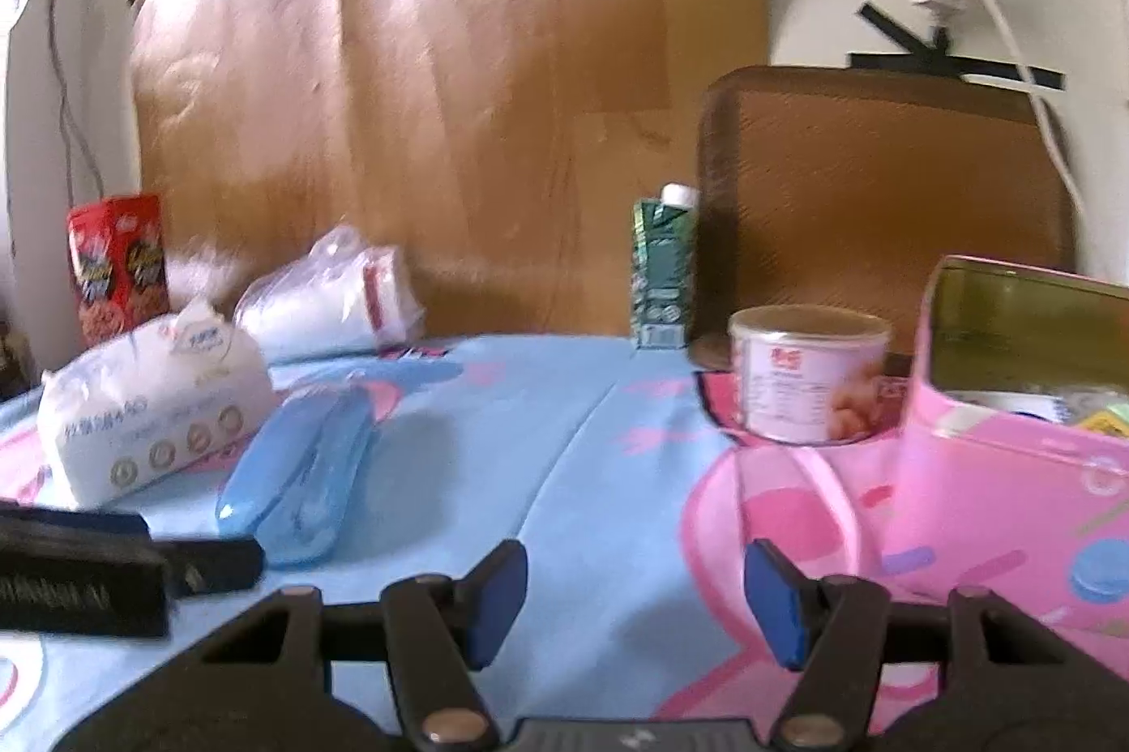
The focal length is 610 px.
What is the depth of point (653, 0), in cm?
42.9
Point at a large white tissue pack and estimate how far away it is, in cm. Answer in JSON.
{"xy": [164, 395], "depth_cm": 25.9}
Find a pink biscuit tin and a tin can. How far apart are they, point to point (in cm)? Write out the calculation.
Pink biscuit tin: pixel (1101, 534), depth ≈ 13.7 cm
Tin can: pixel (808, 366), depth ≈ 27.4 cm
Offset in the image plane ≈ 8.1 cm
Depth offset = 27.4 - 13.7 = 13.7 cm
Total distance = √(offset in the image plane² + depth offset²) = √(8.1² + 13.7²) = 15.9 cm
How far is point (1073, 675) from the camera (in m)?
0.05
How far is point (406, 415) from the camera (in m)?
0.33
